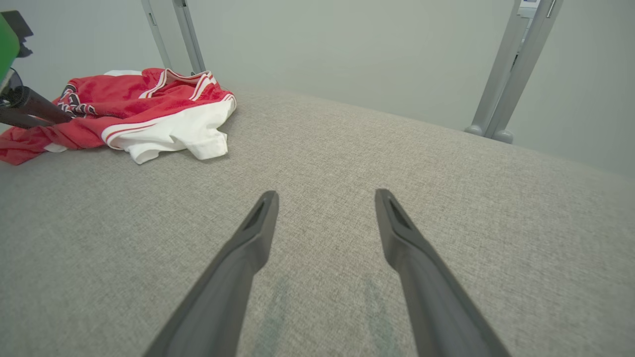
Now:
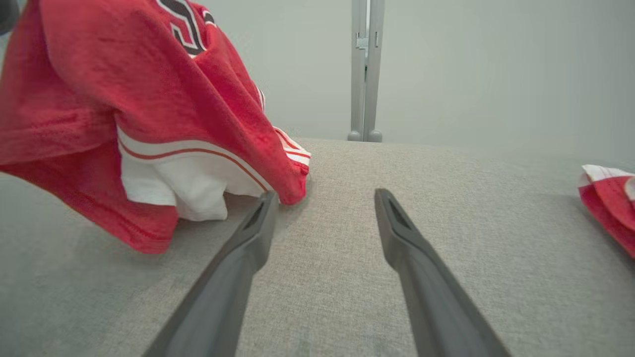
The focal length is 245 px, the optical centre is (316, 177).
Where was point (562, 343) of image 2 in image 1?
out of view
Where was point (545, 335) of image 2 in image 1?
out of view
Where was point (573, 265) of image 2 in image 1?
out of view
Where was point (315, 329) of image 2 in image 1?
out of view
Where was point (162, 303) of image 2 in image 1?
hidden
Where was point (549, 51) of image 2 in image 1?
out of view
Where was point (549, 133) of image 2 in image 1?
out of view
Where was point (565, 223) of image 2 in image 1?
out of view
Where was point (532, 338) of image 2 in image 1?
out of view
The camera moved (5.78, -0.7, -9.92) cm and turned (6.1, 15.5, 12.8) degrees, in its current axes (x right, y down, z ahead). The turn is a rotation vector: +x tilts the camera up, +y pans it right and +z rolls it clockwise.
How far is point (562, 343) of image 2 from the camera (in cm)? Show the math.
Same point in image 1: out of view, so can't triangulate
Depth by eye ≈ 14.4 cm
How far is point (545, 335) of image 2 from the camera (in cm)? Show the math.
Same point in image 1: out of view, so can't triangulate
Depth by eye ≈ 14.9 cm
